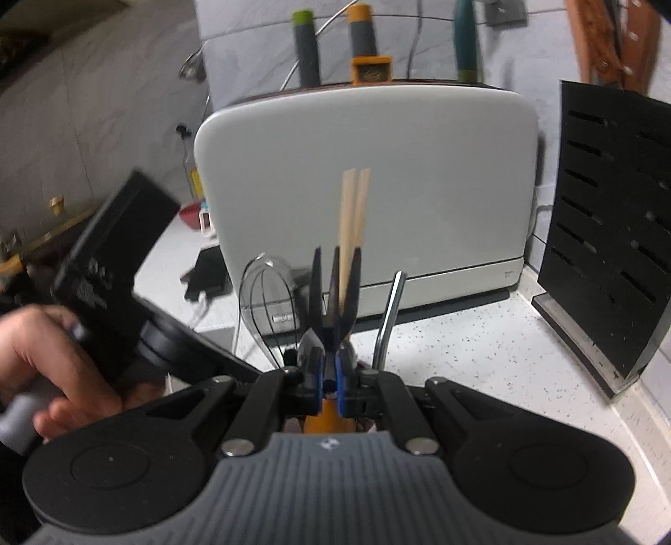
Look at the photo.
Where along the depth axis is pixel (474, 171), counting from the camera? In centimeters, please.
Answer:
29.4
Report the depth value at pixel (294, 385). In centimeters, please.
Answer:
9.7
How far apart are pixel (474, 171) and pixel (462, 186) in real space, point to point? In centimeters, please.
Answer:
2.2
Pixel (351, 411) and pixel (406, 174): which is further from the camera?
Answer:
pixel (406, 174)
